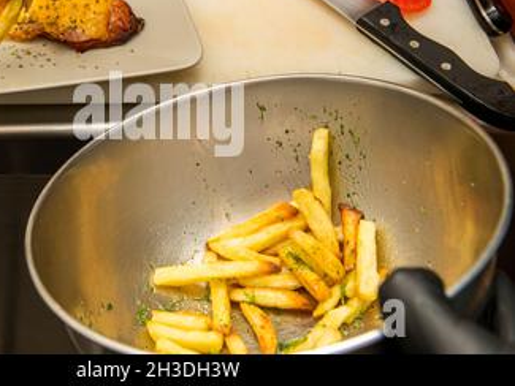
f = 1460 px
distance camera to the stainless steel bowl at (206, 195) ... 91.7 centimeters
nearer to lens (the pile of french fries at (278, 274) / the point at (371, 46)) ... The pile of french fries at (278, 274)
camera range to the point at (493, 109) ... 93.6 centimeters
